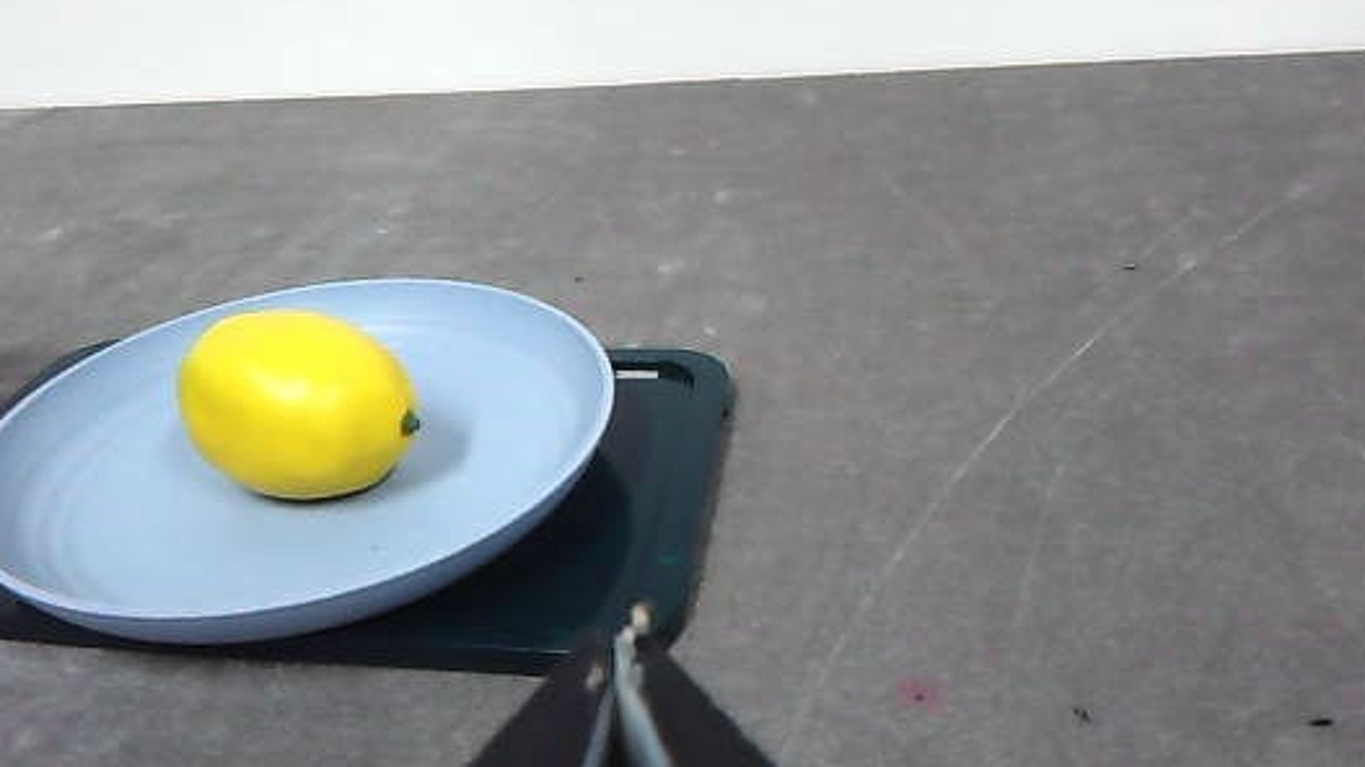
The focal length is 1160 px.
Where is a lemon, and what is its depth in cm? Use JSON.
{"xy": [299, 402], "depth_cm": 33.7}
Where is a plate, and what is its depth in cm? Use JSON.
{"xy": [86, 506], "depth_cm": 37.2}
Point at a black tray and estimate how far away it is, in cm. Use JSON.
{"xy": [622, 542], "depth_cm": 34.1}
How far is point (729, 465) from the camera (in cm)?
38.0
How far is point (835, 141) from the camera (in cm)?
63.2
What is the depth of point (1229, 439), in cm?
36.9
